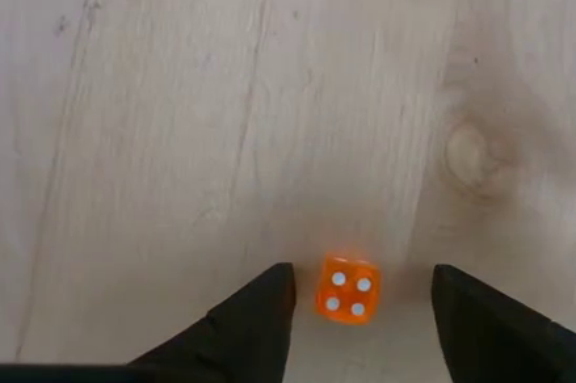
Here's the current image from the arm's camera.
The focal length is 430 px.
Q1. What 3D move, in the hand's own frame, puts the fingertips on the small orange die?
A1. Left: 0.2 cm, down: 0.2 cm, forward: 0.1 cm.

